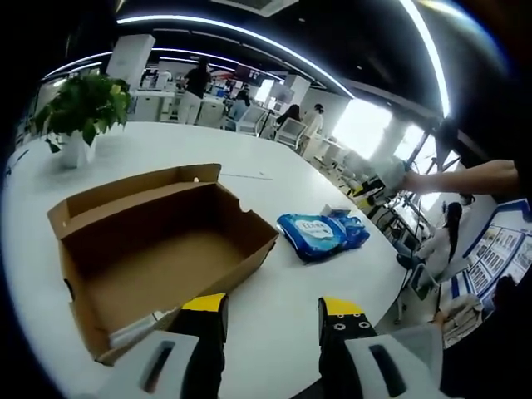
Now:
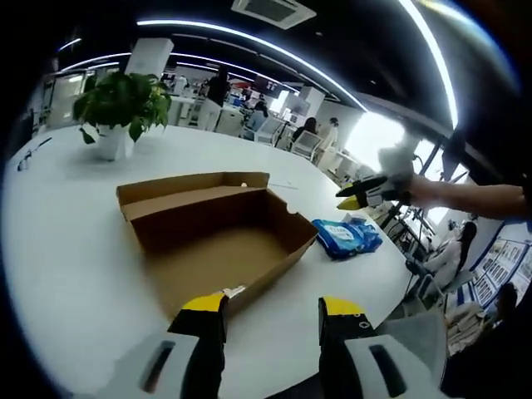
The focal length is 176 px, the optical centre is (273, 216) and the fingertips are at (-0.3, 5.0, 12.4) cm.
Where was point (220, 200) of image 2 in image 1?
[162, 201]
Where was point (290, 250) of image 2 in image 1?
[244, 256]
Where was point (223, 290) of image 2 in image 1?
[154, 312]
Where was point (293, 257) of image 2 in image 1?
[248, 264]
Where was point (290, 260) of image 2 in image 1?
[245, 269]
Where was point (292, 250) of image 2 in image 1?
[245, 257]
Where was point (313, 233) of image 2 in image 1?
[272, 234]
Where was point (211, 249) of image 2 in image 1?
[153, 261]
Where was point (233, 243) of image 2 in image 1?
[181, 252]
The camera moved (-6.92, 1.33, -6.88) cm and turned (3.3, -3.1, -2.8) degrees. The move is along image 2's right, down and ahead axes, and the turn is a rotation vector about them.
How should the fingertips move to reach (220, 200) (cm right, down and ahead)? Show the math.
Same point in image 1: (162, 201)
Lens distortion: too large to triangulate
Estimated depth ~ 29.6 cm
Right of the camera ~ -9.2 cm
Down from the camera ~ -2.7 cm
Offset = (right, down, depth) - fingertips = (-9.2, -2.7, 29.6) - (-0.3, 5.0, 12.4) = (-8.9, -7.7, 17.2) cm
Would closing now pinch that exact spot? no
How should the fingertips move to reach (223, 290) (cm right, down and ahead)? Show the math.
Same point in image 1: (154, 312)
Lens distortion: too large to triangulate
Estimated depth ~ 22.2 cm
Right of the camera ~ -7.0 cm
Down from the camera ~ 10.3 cm
Offset = (right, down, depth) - fingertips = (-7.0, 10.3, 22.2) - (-0.3, 5.0, 12.4) = (-6.7, 5.3, 9.8) cm
Would closing now pinch that exact spot? no
